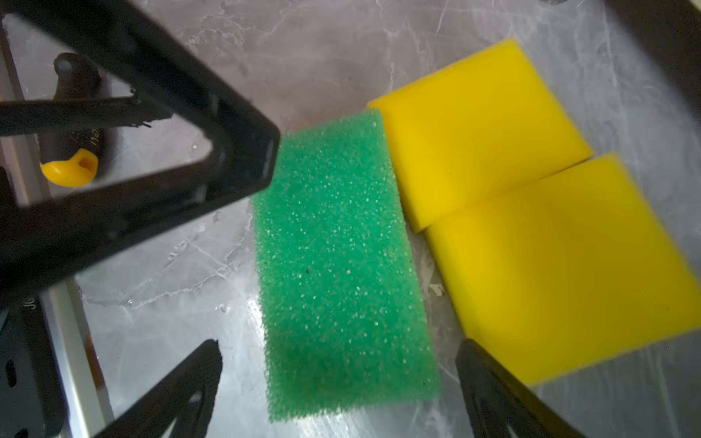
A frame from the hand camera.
Question: If you sort the yellow block at (570, 281) and the green sponge by x ascending, which is at index 0, the yellow block at (570, 281) or the green sponge?
Answer: the green sponge

Question: Which object has less sideways clearance from the picture's right border, the green sponge or the yellow block at (570, 281)?
Answer: the yellow block

Question: If a horizontal line sweeps down the photo from its top edge, which would it touch first, the yellow block at (570, 281) or the green sponge?
Answer: the yellow block

